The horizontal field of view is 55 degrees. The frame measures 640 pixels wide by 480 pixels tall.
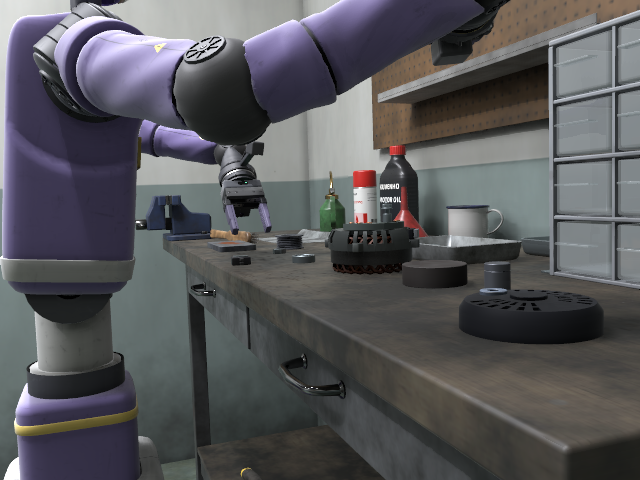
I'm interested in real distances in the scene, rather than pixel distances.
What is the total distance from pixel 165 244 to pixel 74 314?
3.491 ft

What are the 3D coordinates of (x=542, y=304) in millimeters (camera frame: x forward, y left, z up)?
(479, -174, -51)

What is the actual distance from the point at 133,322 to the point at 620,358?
2.041 metres

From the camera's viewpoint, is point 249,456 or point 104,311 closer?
point 104,311

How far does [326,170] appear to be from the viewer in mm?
2255

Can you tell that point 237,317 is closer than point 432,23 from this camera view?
No

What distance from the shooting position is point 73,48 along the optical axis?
1.876ft

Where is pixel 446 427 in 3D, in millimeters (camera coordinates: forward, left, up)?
(369, -76, -113)

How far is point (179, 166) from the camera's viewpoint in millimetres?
2260

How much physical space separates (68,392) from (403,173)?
3.083 feet

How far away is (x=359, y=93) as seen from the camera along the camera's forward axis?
194.3 cm

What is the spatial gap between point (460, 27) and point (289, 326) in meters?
0.345

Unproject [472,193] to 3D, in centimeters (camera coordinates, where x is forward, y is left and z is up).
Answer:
(139.7, -34.9, 10.6)

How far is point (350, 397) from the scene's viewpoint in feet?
2.165

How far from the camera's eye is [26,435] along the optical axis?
73.0 centimetres

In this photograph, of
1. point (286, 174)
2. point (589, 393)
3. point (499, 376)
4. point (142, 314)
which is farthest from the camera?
point (286, 174)

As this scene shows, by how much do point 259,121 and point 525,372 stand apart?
0.861 ft

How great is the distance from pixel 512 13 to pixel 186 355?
1672 mm

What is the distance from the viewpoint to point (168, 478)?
218.4 centimetres

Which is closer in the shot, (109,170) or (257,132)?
(257,132)

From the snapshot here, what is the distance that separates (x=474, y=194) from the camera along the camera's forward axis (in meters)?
1.390

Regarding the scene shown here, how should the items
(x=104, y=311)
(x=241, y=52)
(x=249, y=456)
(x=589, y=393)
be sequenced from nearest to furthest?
(x=589, y=393) < (x=241, y=52) < (x=104, y=311) < (x=249, y=456)

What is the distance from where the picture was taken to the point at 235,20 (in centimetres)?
230.0
